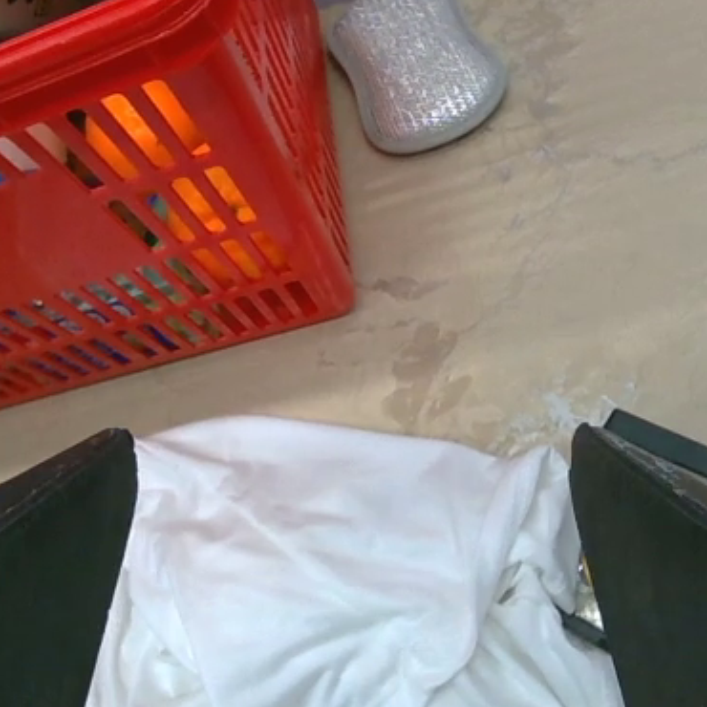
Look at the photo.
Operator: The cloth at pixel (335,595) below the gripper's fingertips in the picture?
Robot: yes
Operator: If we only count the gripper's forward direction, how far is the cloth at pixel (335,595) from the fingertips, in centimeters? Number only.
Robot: 5.1
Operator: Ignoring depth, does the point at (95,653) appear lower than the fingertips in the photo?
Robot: yes
